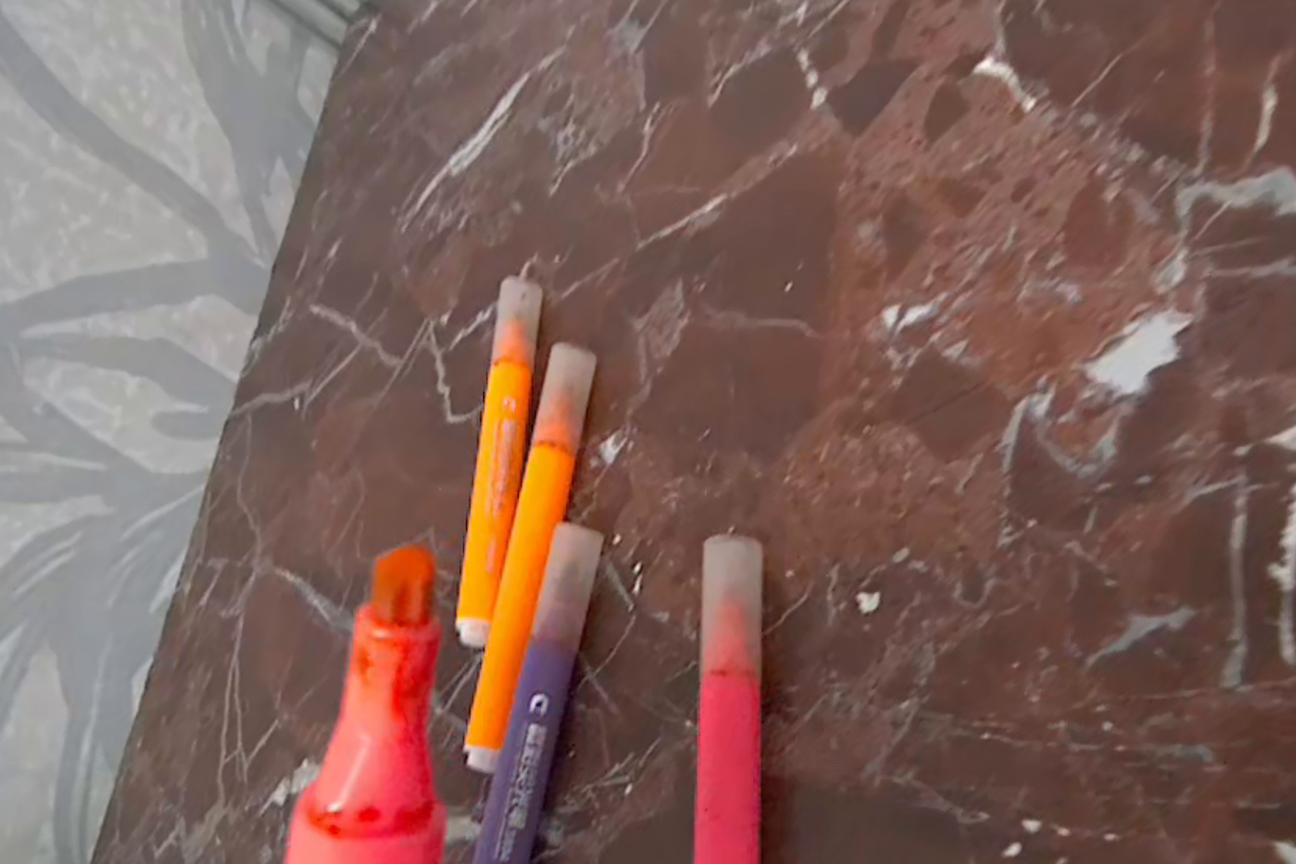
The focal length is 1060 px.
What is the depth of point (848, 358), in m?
0.28
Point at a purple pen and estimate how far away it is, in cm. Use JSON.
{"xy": [572, 552], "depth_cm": 32.2}
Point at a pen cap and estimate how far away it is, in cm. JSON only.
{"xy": [729, 558], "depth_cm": 27.2}
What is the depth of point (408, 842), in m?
0.10
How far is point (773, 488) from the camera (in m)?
0.28
